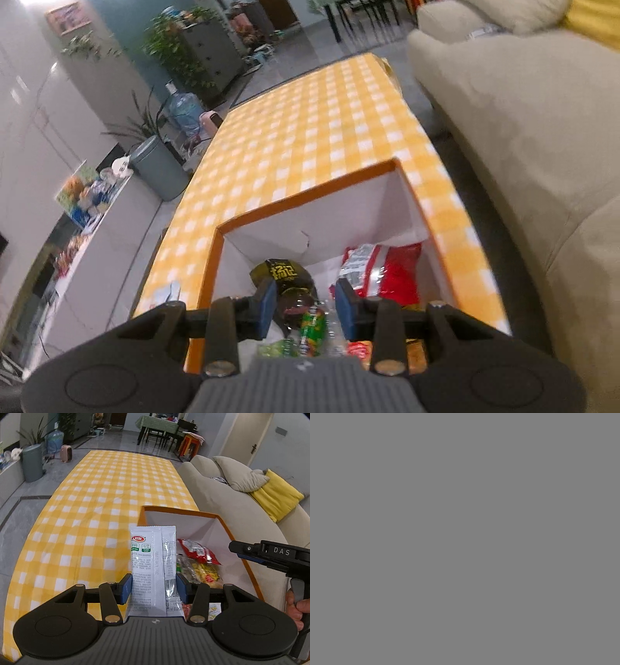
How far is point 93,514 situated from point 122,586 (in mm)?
348

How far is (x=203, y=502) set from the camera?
80.7cm

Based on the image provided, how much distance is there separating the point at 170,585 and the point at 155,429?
348.8 cm

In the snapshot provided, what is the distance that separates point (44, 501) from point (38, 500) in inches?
2.90

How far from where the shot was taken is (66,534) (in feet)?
1.07

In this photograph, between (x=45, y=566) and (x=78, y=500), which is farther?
(x=78, y=500)

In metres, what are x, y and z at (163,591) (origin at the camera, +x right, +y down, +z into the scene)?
(0.007, 0.048, 0.133)

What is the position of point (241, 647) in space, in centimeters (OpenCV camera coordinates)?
(3.3, 4.1, 3.7)

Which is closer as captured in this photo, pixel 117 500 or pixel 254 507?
pixel 117 500

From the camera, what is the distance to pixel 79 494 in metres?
0.44

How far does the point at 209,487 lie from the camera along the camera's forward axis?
840 mm

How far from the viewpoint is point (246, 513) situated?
70.2 centimetres

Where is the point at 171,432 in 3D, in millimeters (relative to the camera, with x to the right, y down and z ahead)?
(337, -2314, 2388)

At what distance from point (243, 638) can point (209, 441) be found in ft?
9.54

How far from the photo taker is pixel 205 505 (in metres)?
0.79

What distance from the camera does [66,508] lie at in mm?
380

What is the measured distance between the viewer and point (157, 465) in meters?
0.79

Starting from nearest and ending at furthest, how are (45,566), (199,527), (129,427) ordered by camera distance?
(45,566) → (199,527) → (129,427)

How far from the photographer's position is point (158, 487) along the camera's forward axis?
59.5cm

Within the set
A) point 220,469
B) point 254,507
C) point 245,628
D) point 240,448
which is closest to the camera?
point 245,628

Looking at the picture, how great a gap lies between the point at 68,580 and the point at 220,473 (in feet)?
3.92

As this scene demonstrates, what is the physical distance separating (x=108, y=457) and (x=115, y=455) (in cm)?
6.6
